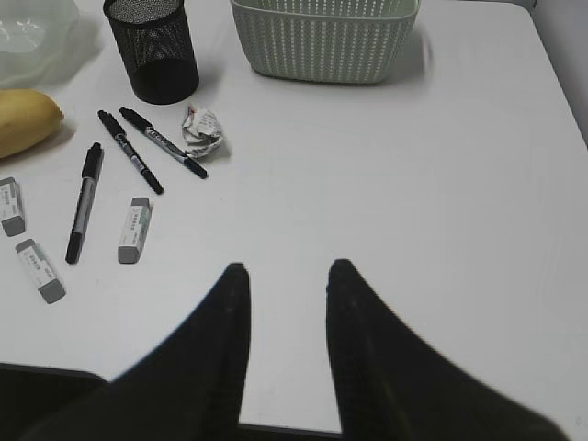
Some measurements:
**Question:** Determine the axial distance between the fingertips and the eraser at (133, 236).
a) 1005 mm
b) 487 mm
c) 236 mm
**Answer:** c

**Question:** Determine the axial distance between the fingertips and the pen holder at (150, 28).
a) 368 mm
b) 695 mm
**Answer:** a

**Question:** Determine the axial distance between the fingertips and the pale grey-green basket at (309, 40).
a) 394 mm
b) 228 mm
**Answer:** a

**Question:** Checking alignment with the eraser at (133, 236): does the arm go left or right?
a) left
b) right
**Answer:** a

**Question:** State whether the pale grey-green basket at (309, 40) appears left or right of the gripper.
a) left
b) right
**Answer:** b

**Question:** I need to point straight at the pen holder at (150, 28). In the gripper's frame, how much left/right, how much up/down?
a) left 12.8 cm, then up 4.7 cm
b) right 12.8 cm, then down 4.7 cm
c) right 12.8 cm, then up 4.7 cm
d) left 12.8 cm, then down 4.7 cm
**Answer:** a

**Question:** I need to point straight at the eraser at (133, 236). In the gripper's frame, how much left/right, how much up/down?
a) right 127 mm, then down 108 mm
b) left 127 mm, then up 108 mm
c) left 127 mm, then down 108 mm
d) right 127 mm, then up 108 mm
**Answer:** c

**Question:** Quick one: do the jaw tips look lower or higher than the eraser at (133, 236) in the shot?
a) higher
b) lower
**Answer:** b

